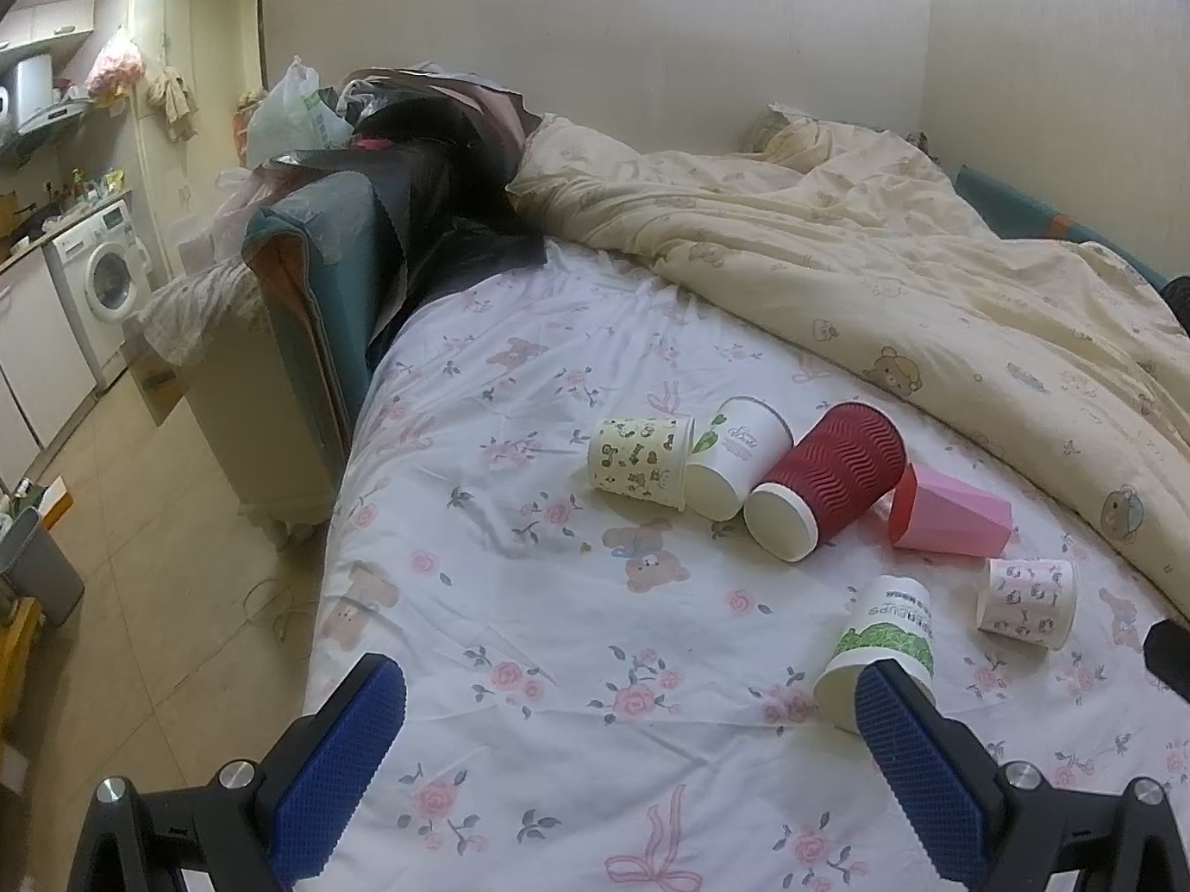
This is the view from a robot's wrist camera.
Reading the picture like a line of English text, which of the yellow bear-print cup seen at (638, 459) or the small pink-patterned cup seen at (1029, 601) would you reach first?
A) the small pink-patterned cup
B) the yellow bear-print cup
B
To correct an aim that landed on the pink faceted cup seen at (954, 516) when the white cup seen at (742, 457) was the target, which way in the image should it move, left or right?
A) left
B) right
A
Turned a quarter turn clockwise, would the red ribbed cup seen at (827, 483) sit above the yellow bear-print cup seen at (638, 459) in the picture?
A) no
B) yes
A
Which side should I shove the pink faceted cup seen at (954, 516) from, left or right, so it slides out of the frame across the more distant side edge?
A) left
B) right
B
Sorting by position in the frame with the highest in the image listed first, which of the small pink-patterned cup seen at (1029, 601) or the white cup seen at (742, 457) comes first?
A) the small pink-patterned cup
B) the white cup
B
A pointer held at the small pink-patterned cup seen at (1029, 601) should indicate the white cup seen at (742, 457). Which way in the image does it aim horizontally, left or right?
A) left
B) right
A
